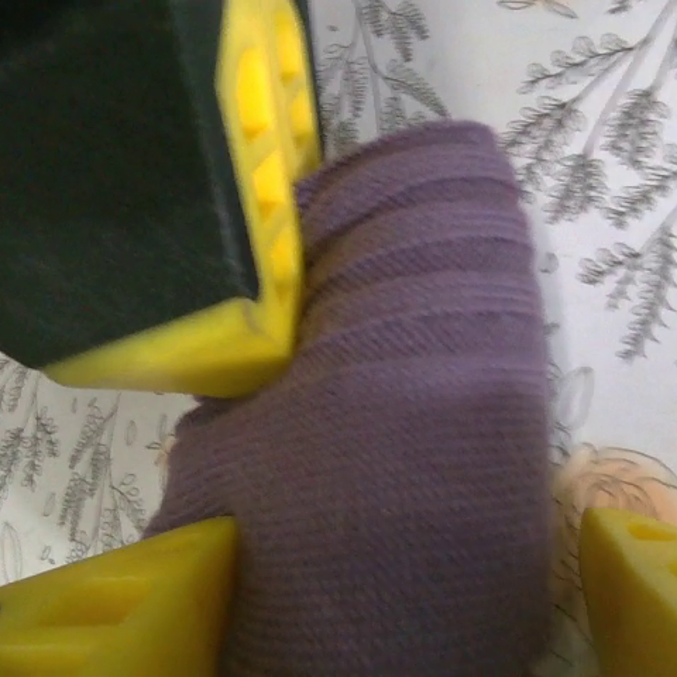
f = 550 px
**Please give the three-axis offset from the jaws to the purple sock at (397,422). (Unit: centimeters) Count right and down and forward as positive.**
-0.2, -2.7, -0.4

